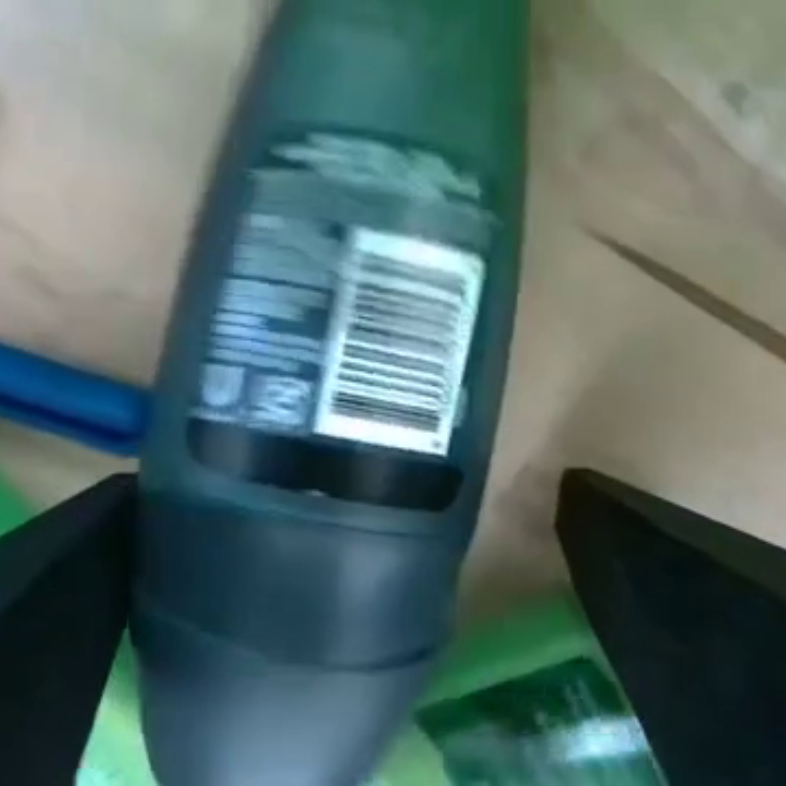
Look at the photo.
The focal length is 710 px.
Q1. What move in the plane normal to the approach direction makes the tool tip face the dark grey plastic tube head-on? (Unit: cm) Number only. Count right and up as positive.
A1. [-0.6, 3.1]

